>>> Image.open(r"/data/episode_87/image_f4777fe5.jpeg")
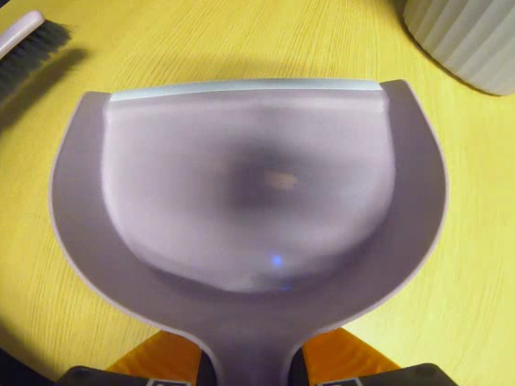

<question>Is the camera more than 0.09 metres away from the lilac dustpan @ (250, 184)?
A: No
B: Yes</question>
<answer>B</answer>
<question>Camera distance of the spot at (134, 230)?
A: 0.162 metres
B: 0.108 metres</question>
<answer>A</answer>
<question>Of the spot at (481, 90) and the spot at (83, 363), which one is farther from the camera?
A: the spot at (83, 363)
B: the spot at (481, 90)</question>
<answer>B</answer>
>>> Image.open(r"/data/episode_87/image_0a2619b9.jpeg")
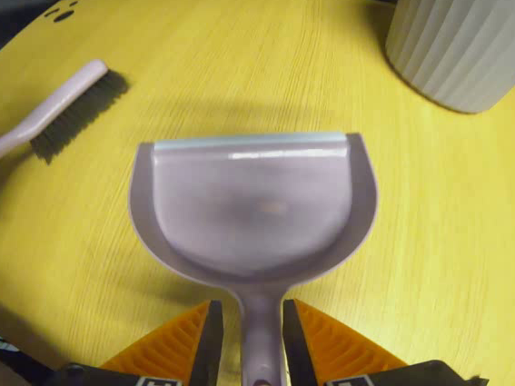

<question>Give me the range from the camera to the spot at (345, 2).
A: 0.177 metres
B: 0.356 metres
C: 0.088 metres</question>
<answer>B</answer>
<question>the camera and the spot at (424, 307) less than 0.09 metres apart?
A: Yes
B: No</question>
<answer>B</answer>
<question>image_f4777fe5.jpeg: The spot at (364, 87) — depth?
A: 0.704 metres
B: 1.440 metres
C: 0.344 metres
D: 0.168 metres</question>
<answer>D</answer>
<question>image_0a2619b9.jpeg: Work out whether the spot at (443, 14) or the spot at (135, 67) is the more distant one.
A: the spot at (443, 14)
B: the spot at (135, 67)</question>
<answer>B</answer>
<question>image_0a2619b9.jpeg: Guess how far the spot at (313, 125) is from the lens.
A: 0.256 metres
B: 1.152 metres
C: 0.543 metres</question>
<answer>A</answer>
